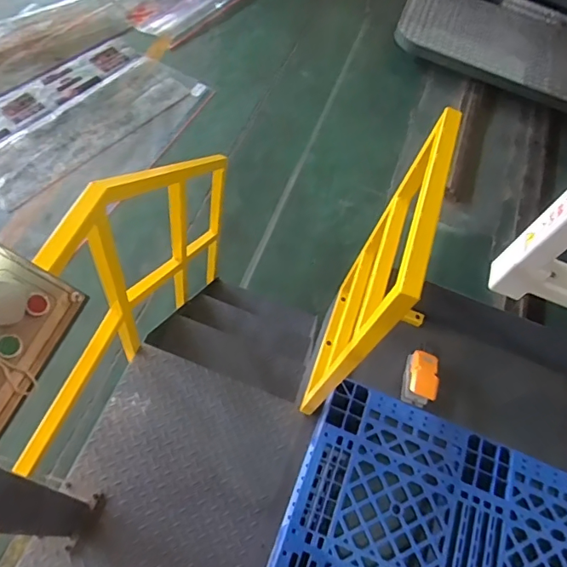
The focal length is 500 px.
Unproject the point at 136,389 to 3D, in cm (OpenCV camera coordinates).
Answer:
(-51.6, 37.2, 173.9)

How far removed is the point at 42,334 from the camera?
2.107 ft

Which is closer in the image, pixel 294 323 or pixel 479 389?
pixel 479 389

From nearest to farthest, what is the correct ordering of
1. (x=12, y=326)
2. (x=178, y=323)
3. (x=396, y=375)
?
(x=12, y=326)
(x=396, y=375)
(x=178, y=323)

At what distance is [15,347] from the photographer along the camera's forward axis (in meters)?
0.614

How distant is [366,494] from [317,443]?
21.5cm

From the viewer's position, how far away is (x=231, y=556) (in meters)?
1.555

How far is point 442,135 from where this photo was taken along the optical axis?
1137 millimetres

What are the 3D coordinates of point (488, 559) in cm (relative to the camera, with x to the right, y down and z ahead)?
(64.5, 87.1, 156.1)

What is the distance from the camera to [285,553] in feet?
4.704

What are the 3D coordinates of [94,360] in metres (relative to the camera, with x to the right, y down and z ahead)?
(-0.545, 0.223, 1.432)

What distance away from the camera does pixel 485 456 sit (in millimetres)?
1697

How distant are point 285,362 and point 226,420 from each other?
618 millimetres

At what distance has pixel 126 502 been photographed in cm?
156.9

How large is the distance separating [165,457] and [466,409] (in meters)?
1.195

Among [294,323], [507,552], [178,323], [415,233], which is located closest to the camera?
[415,233]

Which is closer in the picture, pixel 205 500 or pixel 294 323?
pixel 205 500

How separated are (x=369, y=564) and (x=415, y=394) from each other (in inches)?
23.95

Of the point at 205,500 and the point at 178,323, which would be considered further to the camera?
the point at 178,323

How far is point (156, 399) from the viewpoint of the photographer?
1737 mm

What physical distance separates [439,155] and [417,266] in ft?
0.975

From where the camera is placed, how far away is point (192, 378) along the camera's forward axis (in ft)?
5.891

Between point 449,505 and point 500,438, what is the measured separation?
54.5 centimetres
